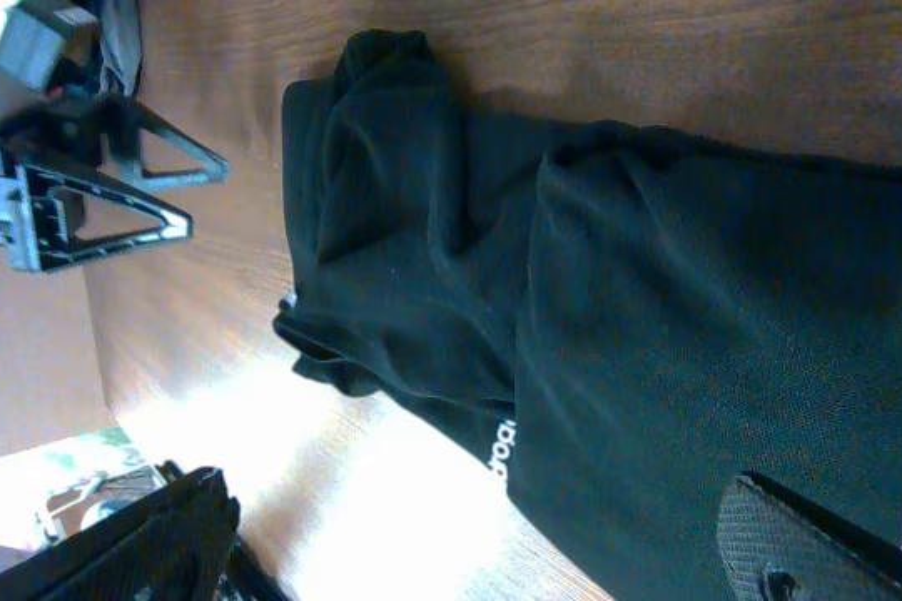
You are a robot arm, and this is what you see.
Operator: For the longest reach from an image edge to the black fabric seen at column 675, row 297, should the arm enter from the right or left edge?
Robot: Left.
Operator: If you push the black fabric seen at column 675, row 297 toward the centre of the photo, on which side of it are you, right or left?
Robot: Right.
